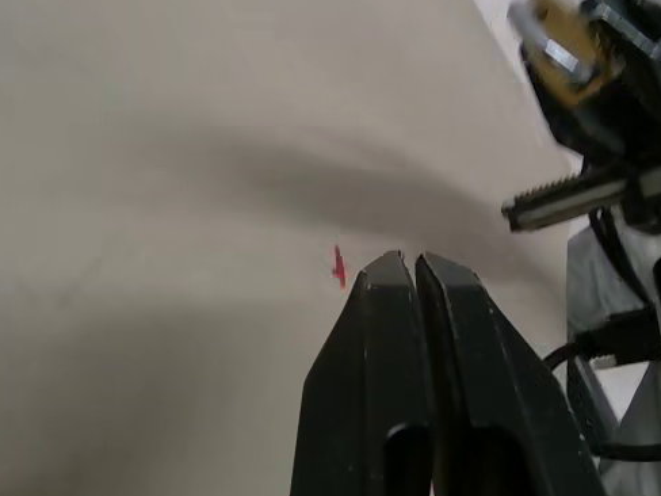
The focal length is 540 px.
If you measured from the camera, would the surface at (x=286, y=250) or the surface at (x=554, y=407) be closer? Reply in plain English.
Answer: Pretty sure it's the surface at (x=554, y=407).
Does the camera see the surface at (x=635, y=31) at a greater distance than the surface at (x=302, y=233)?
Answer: No
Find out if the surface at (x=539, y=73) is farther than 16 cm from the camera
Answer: No
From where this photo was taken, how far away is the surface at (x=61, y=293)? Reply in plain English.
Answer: Estimated at 12.3 cm.
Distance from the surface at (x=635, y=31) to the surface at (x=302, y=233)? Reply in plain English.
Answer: Estimated: 12.0 cm.
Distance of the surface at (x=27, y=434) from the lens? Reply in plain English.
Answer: Close to 10.8 cm.
